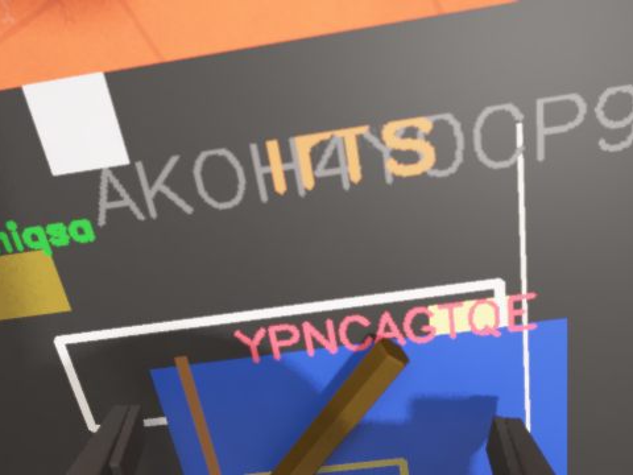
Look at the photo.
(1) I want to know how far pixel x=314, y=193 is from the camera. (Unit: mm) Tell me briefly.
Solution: 124mm.
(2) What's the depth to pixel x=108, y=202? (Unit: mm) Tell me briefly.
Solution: It's roughly 125mm from the lens.
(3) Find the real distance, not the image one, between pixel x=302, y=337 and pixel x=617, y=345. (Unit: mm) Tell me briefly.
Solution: Just about 72mm.
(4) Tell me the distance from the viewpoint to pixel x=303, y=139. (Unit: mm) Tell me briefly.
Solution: 119mm, roughly.
